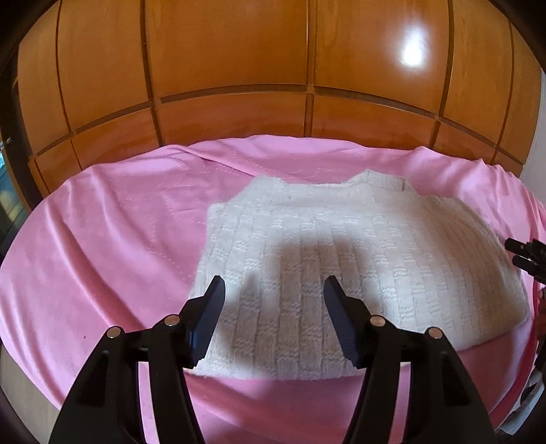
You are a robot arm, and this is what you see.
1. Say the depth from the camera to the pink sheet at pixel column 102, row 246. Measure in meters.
0.246 m
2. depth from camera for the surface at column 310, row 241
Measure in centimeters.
19.6 cm
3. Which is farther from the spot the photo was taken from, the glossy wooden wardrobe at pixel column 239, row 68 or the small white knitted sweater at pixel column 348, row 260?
The glossy wooden wardrobe
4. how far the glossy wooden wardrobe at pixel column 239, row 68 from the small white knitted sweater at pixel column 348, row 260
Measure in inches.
17.6 in
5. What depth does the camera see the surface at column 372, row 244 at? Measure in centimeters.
19.1 cm
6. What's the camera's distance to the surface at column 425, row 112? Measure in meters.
0.386 m
